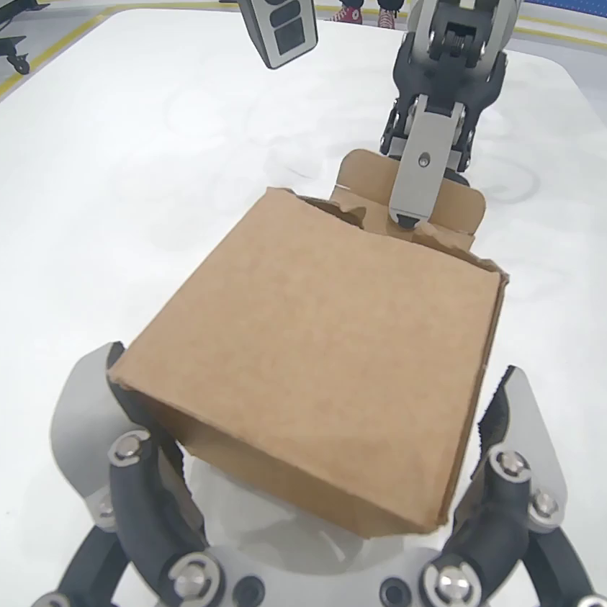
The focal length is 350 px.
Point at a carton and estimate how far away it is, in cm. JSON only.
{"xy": [319, 354], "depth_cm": 9.1}
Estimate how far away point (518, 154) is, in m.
0.294
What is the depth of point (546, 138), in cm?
31.3
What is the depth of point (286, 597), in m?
0.056
